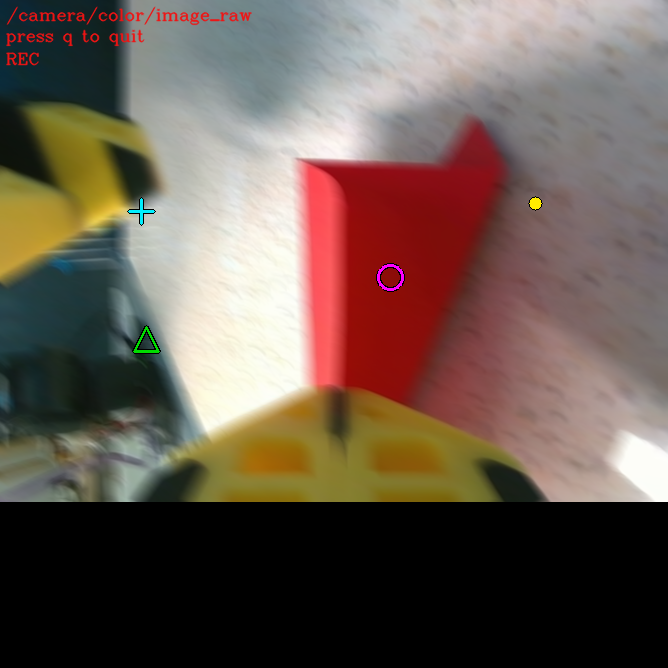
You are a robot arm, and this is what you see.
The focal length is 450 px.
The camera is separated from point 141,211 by 56.3 cm.
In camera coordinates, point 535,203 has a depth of 11.2 cm.
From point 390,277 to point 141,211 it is 52.3 cm.
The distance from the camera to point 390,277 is 11.3 cm.
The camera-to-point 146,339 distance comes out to 55.6 cm.
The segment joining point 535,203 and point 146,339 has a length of 54.3 cm.
